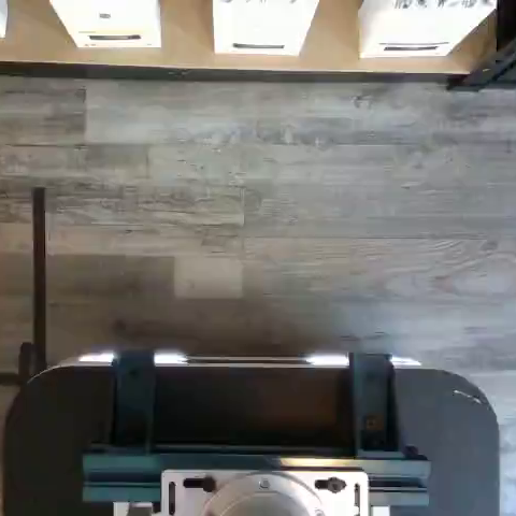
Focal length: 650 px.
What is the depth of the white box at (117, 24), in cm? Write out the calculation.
Physical span ~ 12.4 cm
Edge pixels: (63, 24), (159, 24)
Span in pixels = 159 - 63 = 96 px
Distance = focal length * physical span / span in pixels = 650 * 12.4 / 96 = 84.0 cm
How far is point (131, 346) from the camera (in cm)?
99.8
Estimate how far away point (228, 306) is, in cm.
99.4
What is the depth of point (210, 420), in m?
0.67
